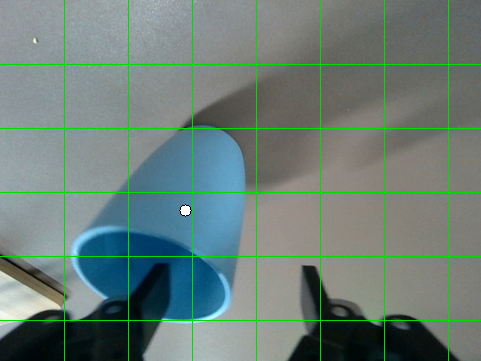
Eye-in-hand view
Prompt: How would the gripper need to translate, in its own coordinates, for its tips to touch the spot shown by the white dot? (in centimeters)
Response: The move that takes the tool tip to the spot shown by the white dot, in its own frame, is 2.0 cm to the left, 4.8 cm up and 2.5 cm back.

